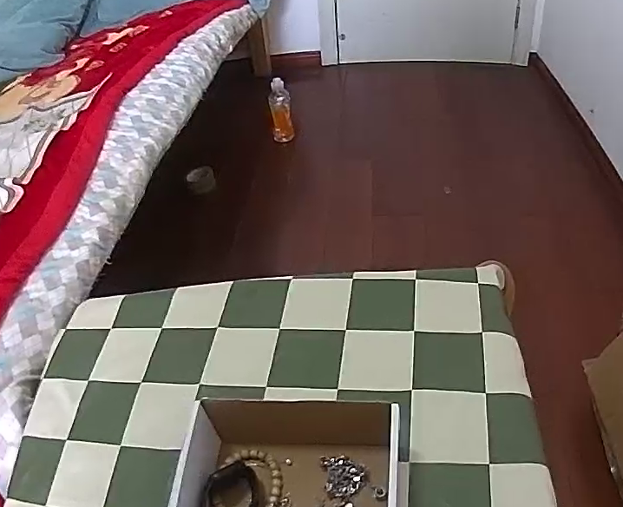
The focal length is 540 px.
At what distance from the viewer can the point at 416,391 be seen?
0.521m

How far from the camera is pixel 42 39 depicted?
5.448 ft

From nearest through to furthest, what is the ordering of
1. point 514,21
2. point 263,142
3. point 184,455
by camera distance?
1. point 184,455
2. point 263,142
3. point 514,21

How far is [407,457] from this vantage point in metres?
0.467

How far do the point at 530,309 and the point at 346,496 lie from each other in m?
0.877

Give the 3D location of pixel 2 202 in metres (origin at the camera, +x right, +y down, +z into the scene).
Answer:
(-0.565, -0.125, 0.862)

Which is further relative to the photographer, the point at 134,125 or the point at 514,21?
the point at 514,21

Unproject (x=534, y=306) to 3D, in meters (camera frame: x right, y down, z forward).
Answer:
(0.520, 0.112, 1.180)

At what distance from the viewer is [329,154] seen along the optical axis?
5.829 ft

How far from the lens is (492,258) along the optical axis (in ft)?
4.313

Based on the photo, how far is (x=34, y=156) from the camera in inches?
38.71

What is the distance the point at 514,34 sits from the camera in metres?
2.215

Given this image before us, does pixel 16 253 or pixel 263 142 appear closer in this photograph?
pixel 16 253

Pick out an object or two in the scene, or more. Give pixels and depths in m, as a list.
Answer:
- orange bottle [280, 113]: 1.820 m

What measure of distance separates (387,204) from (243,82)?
1.209 m

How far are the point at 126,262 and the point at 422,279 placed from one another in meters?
1.084

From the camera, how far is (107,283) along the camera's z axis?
4.717 feet

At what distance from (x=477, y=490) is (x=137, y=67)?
4.148 feet
